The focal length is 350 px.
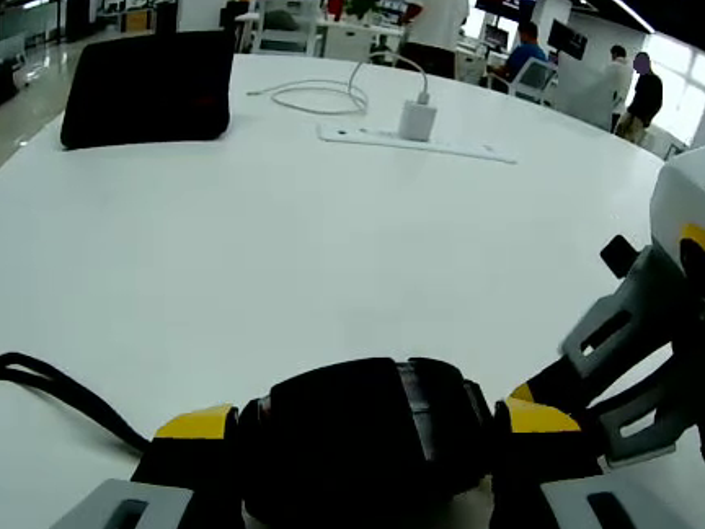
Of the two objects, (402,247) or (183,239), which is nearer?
(183,239)

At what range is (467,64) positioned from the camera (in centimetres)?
293.8

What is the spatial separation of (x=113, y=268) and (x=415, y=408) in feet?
0.72

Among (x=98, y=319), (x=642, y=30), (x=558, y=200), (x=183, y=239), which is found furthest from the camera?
(x=642, y=30)

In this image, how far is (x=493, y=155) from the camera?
46.4cm

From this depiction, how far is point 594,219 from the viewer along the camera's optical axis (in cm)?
38.5

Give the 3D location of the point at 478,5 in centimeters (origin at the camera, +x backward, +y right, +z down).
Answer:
(-305.6, 143.4, -302.7)

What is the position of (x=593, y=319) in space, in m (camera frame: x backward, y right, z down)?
(-0.124, 0.104, 0.026)

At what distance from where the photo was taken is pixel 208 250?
0.23 m

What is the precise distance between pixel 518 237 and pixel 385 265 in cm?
15.0

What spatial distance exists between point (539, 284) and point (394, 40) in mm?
3466

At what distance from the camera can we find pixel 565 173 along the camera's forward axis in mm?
495

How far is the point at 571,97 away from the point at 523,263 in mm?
1379

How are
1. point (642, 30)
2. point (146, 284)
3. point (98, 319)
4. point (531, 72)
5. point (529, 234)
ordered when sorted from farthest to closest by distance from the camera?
1. point (642, 30)
2. point (531, 72)
3. point (529, 234)
4. point (146, 284)
5. point (98, 319)

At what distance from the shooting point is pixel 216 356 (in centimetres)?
17.6

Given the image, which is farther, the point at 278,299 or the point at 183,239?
the point at 183,239

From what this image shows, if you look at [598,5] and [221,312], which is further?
[598,5]

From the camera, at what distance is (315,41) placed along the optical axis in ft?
8.20

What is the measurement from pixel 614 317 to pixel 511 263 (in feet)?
0.55

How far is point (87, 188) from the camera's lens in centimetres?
26.1

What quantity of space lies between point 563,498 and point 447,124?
576 millimetres

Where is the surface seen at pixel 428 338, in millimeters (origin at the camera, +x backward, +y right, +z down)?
(-208, 46, 46)

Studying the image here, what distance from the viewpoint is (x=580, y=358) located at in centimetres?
12.2
